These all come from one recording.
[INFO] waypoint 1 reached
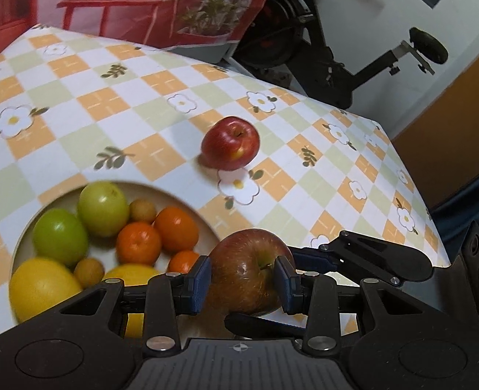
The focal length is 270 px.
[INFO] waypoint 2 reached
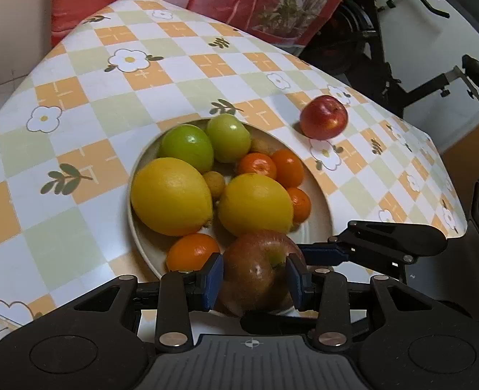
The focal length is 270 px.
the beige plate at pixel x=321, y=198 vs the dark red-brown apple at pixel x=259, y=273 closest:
The dark red-brown apple.
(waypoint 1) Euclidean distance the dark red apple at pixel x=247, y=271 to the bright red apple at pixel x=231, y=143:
170 mm.
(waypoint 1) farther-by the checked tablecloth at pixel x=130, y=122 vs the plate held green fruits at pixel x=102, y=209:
116 mm.
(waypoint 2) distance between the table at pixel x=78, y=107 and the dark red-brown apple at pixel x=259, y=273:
244 mm.
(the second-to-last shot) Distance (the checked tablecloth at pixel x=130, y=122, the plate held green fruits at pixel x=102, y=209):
156 mm.
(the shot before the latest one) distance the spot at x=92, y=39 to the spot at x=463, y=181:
1170 mm.
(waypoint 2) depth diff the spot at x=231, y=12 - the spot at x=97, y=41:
539 mm.
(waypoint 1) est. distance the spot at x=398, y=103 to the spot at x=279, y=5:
821 mm.
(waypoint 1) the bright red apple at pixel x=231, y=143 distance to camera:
290 mm.
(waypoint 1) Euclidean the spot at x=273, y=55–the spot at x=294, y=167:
1141 mm.
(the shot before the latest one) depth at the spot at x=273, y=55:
1301 mm.
